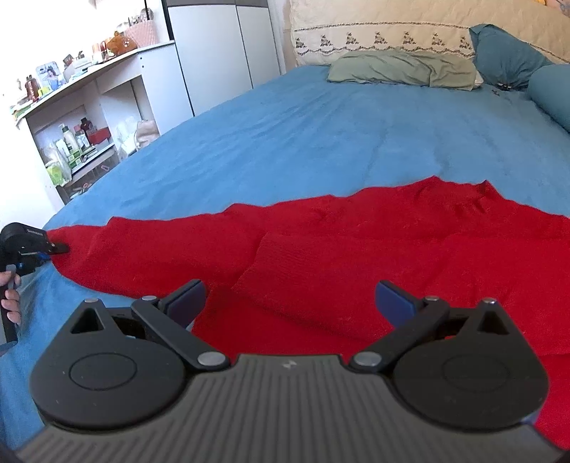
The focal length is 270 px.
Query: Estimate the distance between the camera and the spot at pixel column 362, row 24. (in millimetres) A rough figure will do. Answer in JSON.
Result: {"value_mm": 971}
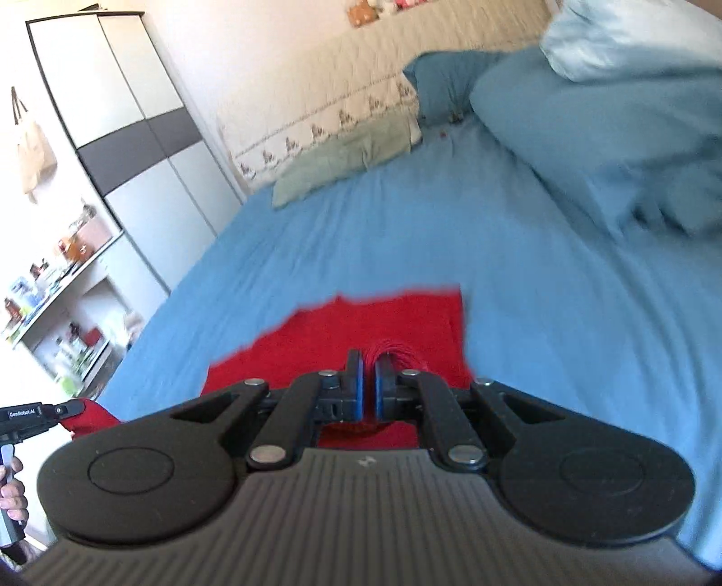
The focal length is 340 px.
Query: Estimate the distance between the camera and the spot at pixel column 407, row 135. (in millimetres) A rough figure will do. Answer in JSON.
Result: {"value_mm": 1132}
